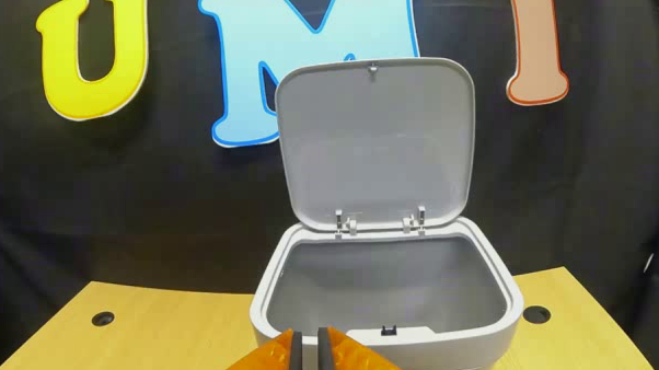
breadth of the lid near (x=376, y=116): 18.9 cm
